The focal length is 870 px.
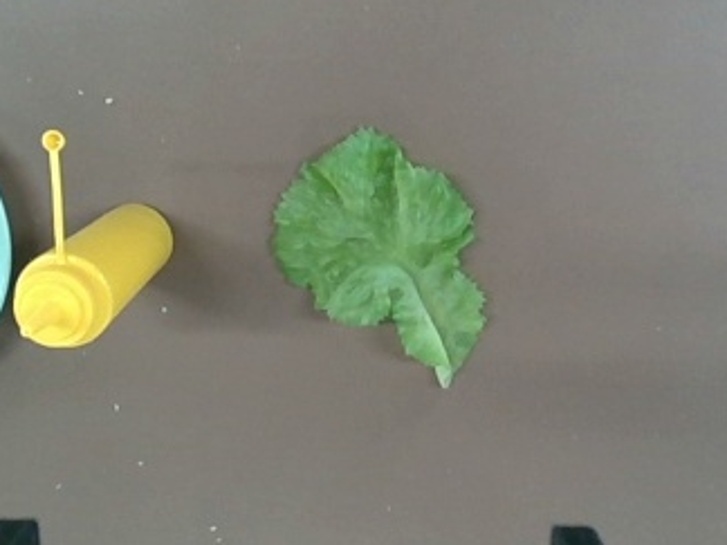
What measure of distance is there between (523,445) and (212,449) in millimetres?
209

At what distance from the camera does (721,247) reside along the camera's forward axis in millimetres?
552

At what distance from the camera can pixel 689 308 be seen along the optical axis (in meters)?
0.562

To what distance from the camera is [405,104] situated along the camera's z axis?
1.742ft

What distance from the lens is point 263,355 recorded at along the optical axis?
1.876ft

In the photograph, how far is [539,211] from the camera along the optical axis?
0.547 metres

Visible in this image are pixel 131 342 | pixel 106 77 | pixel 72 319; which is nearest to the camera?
pixel 72 319

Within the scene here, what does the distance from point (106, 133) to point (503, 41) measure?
0.824 feet

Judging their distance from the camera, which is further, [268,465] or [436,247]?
[268,465]

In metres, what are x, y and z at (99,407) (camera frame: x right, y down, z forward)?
(-0.175, 0.089, 0.581)

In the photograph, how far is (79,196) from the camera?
546 mm

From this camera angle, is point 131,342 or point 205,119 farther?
point 131,342

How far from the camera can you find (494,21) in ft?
1.700

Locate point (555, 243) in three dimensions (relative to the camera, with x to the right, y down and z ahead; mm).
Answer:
(122, -19, 552)

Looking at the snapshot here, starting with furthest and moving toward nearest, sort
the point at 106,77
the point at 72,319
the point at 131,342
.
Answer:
the point at 131,342
the point at 106,77
the point at 72,319

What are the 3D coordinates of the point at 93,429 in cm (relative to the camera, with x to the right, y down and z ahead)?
(-18.1, 10.5, 58.6)

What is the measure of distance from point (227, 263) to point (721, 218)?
1.032ft

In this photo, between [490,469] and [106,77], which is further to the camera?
[490,469]

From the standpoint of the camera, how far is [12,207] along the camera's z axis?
0.548m

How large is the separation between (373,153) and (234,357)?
0.534 feet

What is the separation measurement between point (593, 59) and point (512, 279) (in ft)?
0.477

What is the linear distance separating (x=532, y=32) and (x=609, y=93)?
0.060 metres

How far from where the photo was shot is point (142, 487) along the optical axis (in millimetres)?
596
